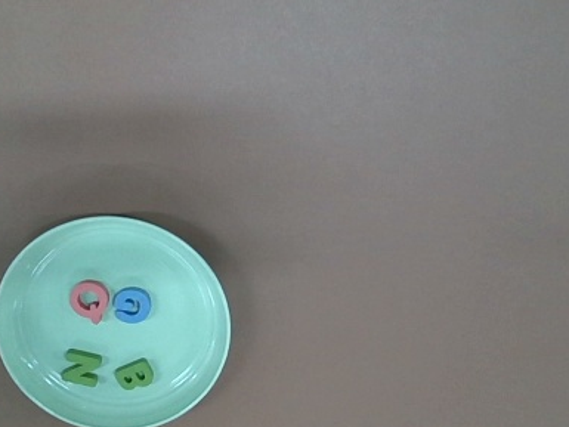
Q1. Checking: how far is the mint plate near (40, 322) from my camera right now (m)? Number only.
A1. 0.480

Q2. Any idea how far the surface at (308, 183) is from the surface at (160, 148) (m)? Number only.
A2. 0.125

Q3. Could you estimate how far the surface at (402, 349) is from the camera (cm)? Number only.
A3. 52.6

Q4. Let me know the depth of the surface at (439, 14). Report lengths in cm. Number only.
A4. 46.4

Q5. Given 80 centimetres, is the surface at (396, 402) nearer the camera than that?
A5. Yes

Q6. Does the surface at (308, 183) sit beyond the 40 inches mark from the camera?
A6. No

